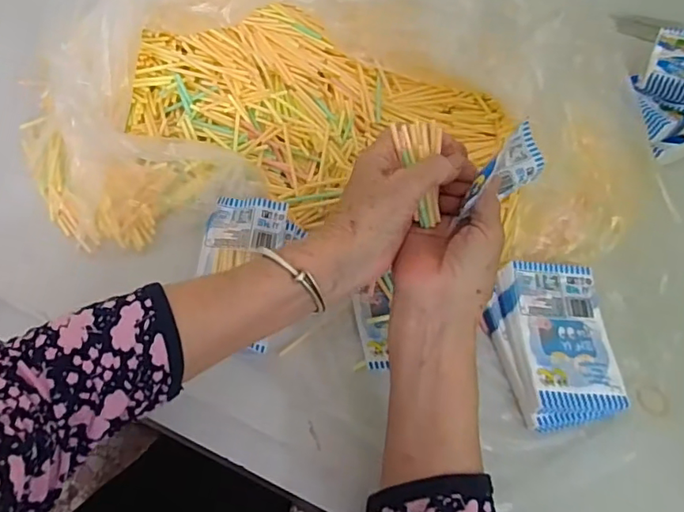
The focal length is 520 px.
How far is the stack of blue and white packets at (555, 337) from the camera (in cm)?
40.5
